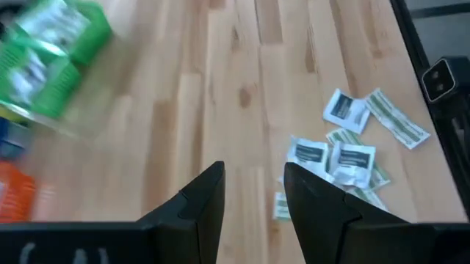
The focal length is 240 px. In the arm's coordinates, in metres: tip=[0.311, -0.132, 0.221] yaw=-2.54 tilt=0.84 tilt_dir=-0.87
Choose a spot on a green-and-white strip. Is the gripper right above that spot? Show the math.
Green-and-white strip: pixel (408, 133)
Where the gripper would land: (265, 227)
Offset right in the picture: about 0.195 m
Offset up in the picture: about 0.111 m
Picture right, in the arm's axes = (cos(yaw), sin(yaw)) = (cos(-2.54), sin(-2.54)) = (-0.824, -0.566)
Picture up, in the arm's axes = (-sin(yaw), cos(yaw)) = (0.566, -0.824)
Move = offset right * picture right + offset up * picture up = 0.195 * (-0.824, -0.566) + 0.111 * (0.566, -0.824) = (-0.098, -0.202) m
New position = tip + move = (0.311, -0.132) + (-0.098, -0.202) = (0.213, -0.334) m
Distance to move = sqrt((-0.098)^2 + (-0.202)^2) = 0.225 m
Lined up (within 0.02 m)? 0.225 >= 0.02, so no
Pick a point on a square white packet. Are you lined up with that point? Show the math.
Square white packet: pixel (346, 112)
Where the gripper would land: (265, 227)
Offset right in the picture: about 0.123 m
Offset up in the picture: about 0.147 m
Picture right, in the arm's axes = (cos(yaw), sin(yaw)) = (cos(-2.54), sin(-2.54)) = (-0.824, -0.566)
Picture up, in the arm's axes = (-sin(yaw), cos(yaw)) = (0.566, -0.824)
Move = offset right * picture right + offset up * picture up = 0.123 * (-0.824, -0.566) + 0.147 * (0.566, -0.824) = (-0.018, -0.191) m
New position = tip + move = (0.311, -0.132) + (-0.018, -0.191) = (0.293, -0.323) m
Distance to move = sqrt((-0.018)^2 + (-0.191)^2) = 0.192 m
Lined up (within 0.02 m)? 0.192 >= 0.02, so no
